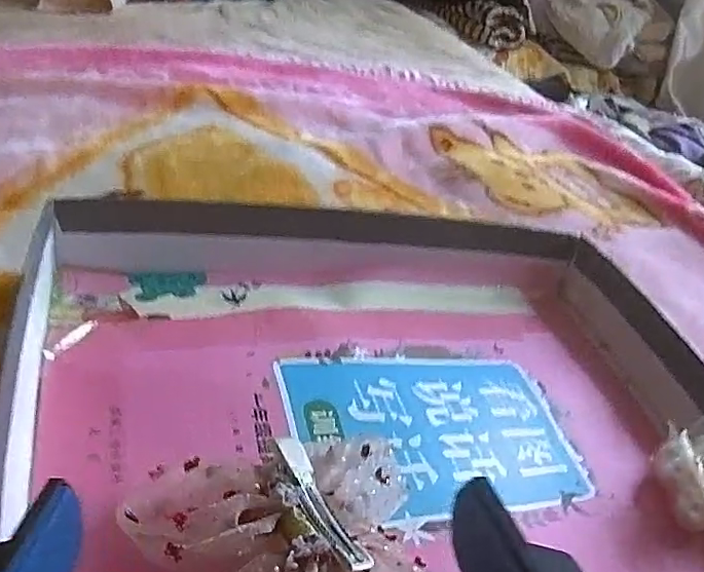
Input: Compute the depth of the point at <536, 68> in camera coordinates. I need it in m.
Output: 1.575
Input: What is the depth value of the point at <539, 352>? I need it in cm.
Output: 31.7
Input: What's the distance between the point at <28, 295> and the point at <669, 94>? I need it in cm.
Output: 184.7
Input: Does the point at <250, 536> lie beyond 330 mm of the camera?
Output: No.
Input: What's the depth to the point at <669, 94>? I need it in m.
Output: 1.620
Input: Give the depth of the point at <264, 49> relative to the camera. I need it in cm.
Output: 79.2
